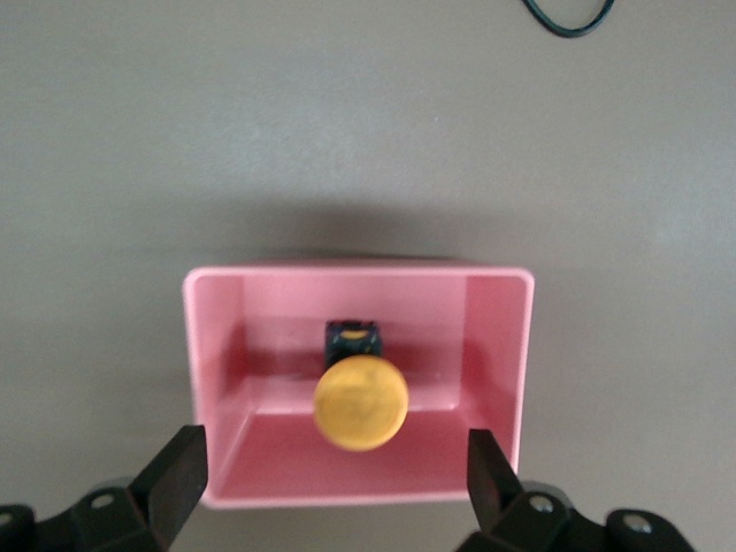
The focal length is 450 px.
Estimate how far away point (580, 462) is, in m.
0.290
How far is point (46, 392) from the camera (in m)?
0.252
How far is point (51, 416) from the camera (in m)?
0.255
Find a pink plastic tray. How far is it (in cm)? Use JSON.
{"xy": [453, 321], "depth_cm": 26.2}
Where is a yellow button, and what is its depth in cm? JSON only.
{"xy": [361, 396], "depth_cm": 18.0}
